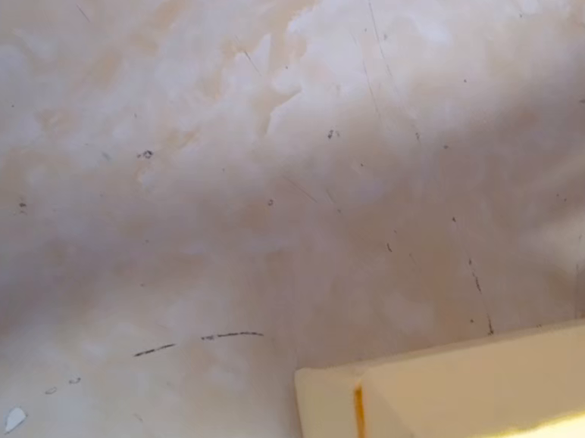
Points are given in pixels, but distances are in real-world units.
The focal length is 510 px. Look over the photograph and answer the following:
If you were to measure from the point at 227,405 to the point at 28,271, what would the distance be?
87mm

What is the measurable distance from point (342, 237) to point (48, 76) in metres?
0.132

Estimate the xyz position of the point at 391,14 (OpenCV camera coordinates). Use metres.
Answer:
(0.052, -0.097, 0.255)

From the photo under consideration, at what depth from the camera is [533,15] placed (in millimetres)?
267

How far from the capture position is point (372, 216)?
235 mm

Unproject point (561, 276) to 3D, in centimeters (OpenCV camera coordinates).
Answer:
(13.8, 2.8, 24.1)

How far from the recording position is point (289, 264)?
22.7 cm

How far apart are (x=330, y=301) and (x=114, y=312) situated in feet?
0.275

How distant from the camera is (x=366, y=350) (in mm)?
224

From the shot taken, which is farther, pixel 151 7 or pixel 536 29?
pixel 536 29

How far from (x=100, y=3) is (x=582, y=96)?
0.242 m

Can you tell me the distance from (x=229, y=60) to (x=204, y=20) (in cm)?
2.0

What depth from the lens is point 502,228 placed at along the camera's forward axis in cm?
24.2

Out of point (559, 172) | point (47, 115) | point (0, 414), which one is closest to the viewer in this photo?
point (0, 414)

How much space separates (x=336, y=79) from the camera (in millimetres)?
245

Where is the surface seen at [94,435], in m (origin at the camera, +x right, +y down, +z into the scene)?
(-0.068, 0.074, 0.209)

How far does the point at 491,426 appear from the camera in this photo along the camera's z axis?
0.092 m

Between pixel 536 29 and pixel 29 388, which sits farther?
pixel 536 29

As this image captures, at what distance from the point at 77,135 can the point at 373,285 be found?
133mm

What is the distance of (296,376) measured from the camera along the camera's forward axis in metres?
0.214

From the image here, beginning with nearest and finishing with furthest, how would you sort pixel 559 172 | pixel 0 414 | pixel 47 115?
pixel 0 414, pixel 47 115, pixel 559 172

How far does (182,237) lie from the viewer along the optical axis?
0.224 meters

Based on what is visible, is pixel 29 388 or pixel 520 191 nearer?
pixel 29 388
